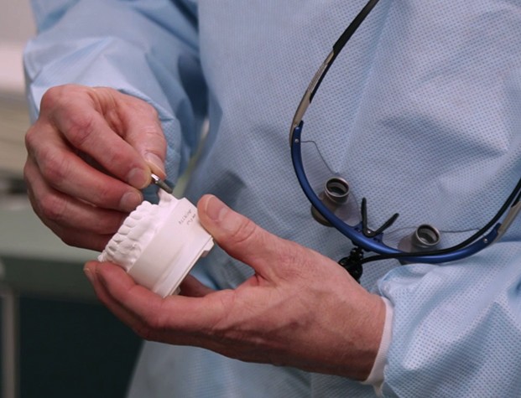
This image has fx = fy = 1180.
- please estimate depth for the point at (348, 93)
Measure in mm. Reply in plain English.
- Its depth is about 772mm.
- How much distance separates the camera from the black cord clip? Measure in mm. Reply in plain English.
- Approximately 747mm.
- What's the depth of the white dental model near (159, 244) in this frame? Measure in mm. Reply in plain English.
- Roughly 680mm.
